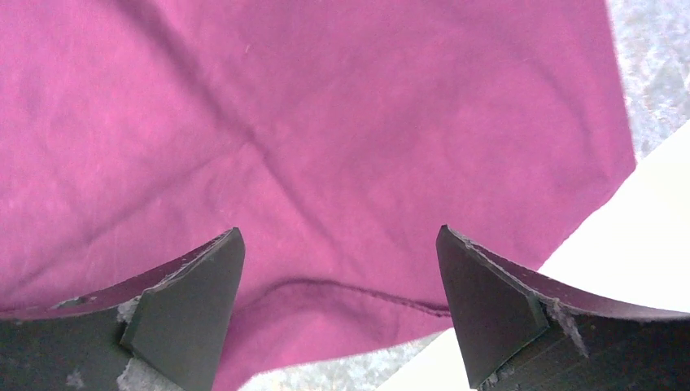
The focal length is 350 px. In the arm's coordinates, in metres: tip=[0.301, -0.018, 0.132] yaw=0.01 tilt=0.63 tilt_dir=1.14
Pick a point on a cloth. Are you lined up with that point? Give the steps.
Cloth: pixel (336, 125)
Where the gripper would land if it went straight down: (291, 169)
Error right in the picture ~ 0.034 m
Error up in the picture ~ 0.031 m
Picture right, in the arm's axes = (cos(yaw), sin(yaw)) = (cos(0.01), sin(0.01)) = (1.000, 0.010)
Picture up, in the arm's axes = (-sin(yaw), cos(yaw)) = (-0.010, 1.000)
Move = error right * picture right + error up * picture up = 0.034 * (1.000, 0.010) + 0.031 * (-0.010, 1.000) = (0.034, 0.031) m
Target = tip + move = (0.301, -0.018) + (0.034, 0.031) = (0.335, 0.013) m
Length of the move = sqrt(0.034**2 + 0.031**2) = 0.046 m
Lined up (within 0.02 m)? 0.046 >= 0.02, so no
